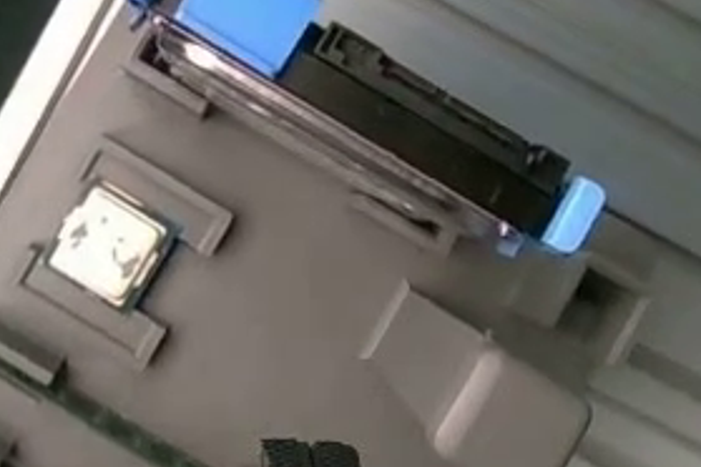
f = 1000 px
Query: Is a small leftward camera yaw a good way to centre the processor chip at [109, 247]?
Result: yes
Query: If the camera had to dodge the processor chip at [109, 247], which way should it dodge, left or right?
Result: right
